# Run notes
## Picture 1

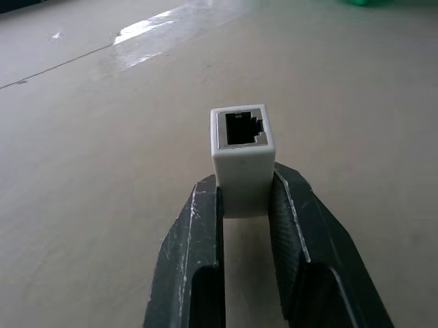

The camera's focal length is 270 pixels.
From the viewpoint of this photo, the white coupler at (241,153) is 8 centimetres away.
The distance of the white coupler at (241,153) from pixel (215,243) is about 3 centimetres.
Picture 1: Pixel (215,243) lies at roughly 6 centimetres from the camera.
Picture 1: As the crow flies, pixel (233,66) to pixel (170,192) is 11 centimetres.
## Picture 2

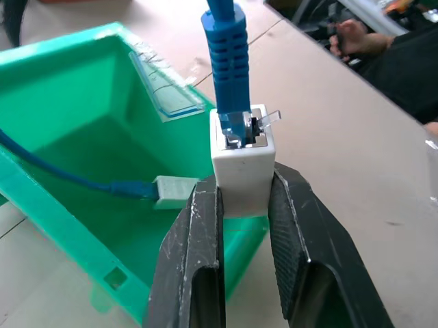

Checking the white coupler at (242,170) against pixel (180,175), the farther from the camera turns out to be pixel (180,175).
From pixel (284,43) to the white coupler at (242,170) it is 47 centimetres.
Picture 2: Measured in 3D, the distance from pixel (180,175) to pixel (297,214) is 15 centimetres.
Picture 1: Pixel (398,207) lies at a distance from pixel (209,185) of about 7 centimetres.
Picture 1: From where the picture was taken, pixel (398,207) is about 10 centimetres away.
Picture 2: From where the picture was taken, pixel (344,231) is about 6 centimetres away.
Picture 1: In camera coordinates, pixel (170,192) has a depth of 12 centimetres.
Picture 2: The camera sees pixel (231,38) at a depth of 7 centimetres.
